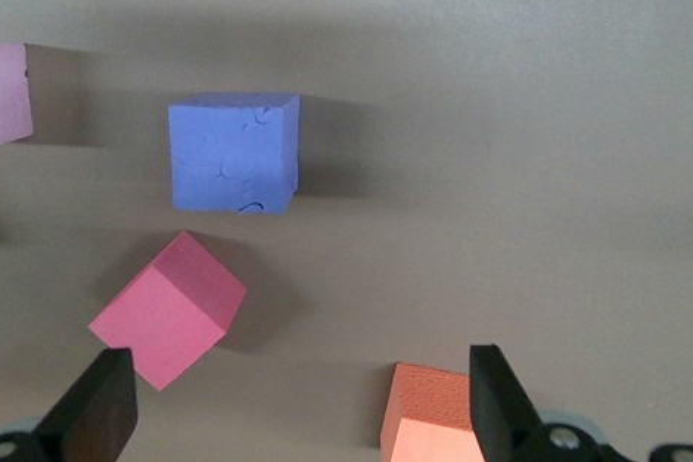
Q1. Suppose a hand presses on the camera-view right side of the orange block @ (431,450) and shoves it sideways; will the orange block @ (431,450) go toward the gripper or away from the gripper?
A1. Toward the gripper

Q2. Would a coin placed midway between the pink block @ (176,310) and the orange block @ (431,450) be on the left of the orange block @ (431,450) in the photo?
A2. Yes

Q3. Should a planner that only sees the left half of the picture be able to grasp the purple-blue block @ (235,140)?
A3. Yes

